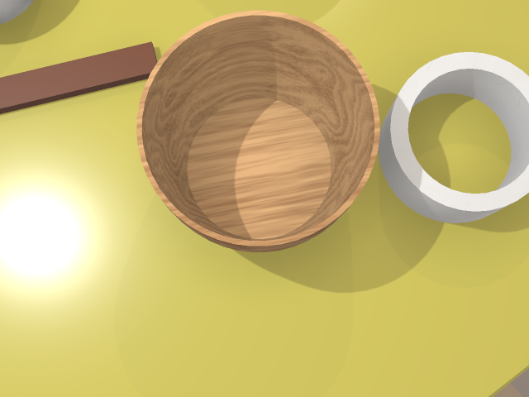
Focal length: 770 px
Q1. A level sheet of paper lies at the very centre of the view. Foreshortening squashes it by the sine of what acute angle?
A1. 80°

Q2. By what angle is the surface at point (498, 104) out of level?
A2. 90°

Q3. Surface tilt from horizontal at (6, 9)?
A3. 80°

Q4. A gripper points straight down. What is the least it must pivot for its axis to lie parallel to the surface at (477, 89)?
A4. 0°

